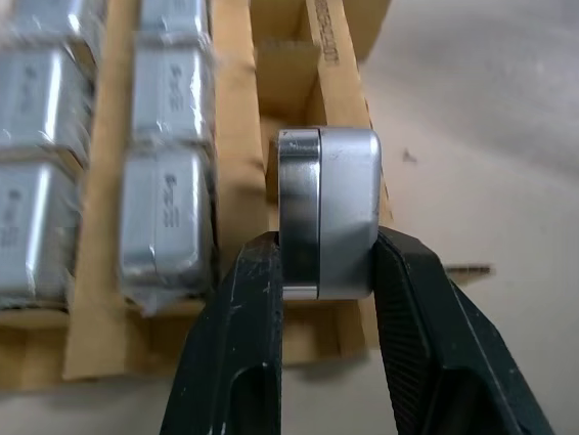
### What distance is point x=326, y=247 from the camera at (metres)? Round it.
0.09 m or so.

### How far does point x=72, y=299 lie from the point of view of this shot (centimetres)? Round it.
About 11 cm.

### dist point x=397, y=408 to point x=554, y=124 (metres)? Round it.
The distance is about 0.21 m.

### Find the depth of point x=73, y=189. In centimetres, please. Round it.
Somewhere near 12 cm.

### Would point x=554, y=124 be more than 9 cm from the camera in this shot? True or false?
True

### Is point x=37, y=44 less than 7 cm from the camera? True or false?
False

